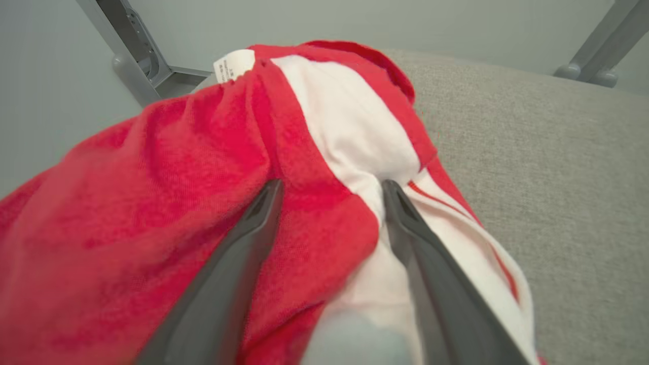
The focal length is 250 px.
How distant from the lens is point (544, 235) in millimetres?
117

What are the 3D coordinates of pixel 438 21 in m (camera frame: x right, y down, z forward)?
(0.201, -0.270, 0.423)

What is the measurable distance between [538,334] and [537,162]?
0.097m

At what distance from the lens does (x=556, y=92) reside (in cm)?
19.1

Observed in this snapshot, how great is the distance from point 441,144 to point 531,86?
4.63 inches

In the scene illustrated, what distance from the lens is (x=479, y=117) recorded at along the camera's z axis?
0.558ft

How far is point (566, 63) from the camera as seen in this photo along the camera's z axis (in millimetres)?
408

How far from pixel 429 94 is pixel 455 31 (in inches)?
13.39

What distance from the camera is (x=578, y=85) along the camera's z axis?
200 millimetres

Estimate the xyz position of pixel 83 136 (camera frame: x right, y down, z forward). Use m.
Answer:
(-0.419, -0.067, 0.413)

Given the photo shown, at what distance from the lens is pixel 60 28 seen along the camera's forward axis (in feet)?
1.124

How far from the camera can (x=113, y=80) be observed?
1.436ft

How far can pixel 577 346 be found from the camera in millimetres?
90

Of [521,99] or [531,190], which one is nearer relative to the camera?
[531,190]

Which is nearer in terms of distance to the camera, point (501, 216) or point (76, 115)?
point (501, 216)

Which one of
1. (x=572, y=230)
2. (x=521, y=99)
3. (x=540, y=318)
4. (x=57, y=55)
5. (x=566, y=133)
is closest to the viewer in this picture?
(x=540, y=318)

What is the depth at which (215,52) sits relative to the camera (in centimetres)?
62.1

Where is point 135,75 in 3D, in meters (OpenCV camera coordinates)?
(-0.366, -0.193, 0.467)

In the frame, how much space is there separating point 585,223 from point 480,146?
65 mm

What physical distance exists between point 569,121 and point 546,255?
0.115 meters

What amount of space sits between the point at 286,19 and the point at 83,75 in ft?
1.233

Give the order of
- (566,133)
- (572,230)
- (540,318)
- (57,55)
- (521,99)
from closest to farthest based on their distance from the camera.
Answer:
(540,318) → (572,230) → (566,133) → (521,99) → (57,55)

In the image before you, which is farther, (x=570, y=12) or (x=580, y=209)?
(x=570, y=12)
